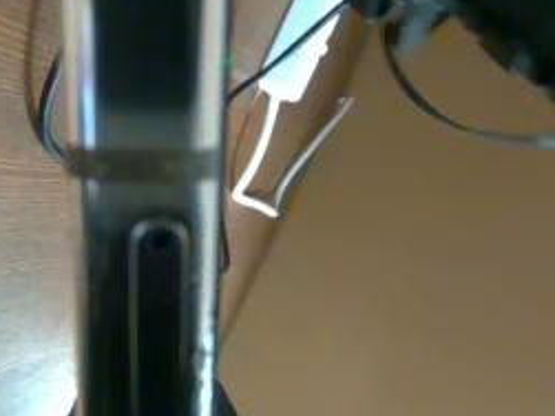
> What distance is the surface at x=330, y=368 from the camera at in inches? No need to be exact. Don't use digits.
Thirty-seven inches.
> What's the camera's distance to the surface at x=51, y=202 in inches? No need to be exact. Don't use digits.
Twelve inches.
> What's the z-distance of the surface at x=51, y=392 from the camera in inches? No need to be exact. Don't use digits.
Seventeen inches.
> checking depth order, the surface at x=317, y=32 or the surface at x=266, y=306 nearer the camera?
The surface at x=317, y=32.
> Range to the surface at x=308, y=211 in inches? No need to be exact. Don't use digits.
Thirty-eight inches.
